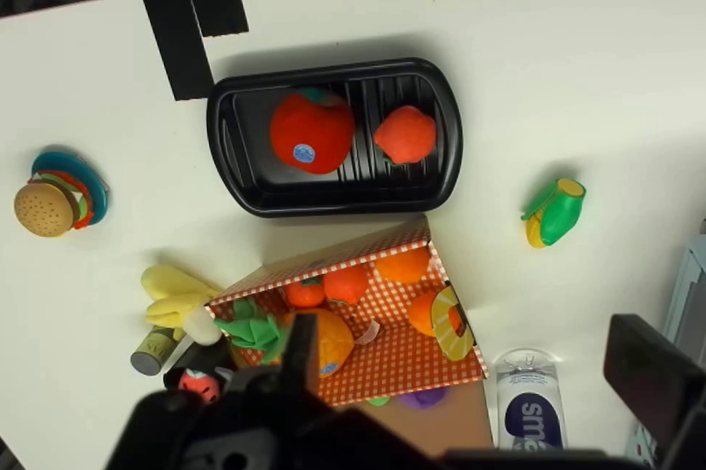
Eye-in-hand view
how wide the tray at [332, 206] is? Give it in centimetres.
Approximately 15.1 centimetres.
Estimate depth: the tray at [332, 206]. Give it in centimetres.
Approximately 56.7 centimetres.
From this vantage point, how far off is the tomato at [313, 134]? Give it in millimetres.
Approximately 478 millimetres.
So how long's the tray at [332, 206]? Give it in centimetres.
Approximately 26.4 centimetres.
